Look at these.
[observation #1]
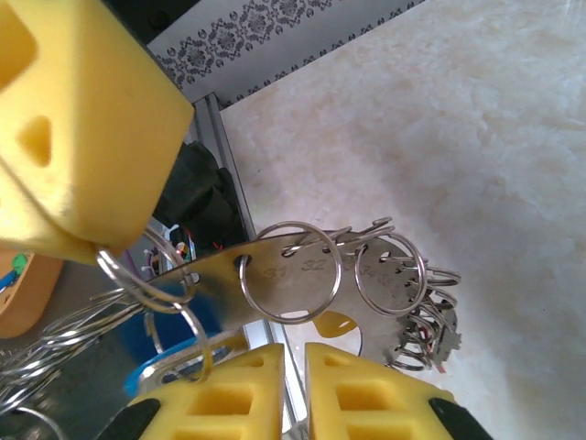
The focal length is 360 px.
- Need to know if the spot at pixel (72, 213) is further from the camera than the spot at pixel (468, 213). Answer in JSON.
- {"result": false}
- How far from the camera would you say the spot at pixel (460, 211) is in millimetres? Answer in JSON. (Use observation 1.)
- {"result_mm": 366}
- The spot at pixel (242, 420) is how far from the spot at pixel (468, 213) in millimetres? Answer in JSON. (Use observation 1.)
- {"result_mm": 358}
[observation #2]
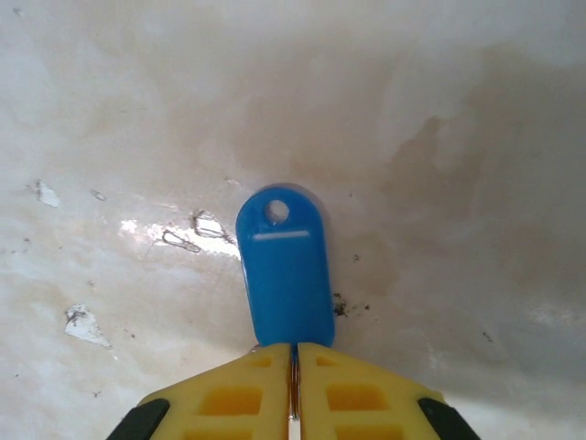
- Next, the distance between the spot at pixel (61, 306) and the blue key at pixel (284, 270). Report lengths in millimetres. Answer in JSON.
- {"result_mm": 75}
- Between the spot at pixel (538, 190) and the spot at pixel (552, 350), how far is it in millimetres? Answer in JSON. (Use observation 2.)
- {"result_mm": 42}
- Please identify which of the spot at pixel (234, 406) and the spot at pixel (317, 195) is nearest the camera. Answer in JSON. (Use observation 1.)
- {"result": "spot at pixel (234, 406)"}
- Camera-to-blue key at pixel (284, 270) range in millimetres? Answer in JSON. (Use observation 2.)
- {"result_mm": 91}
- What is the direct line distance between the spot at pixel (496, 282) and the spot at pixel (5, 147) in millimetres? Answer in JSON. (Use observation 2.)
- {"result_mm": 133}
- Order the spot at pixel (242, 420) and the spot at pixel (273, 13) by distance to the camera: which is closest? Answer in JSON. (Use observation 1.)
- {"result": "spot at pixel (242, 420)"}
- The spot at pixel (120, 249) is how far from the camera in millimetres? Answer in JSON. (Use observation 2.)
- {"result_mm": 102}
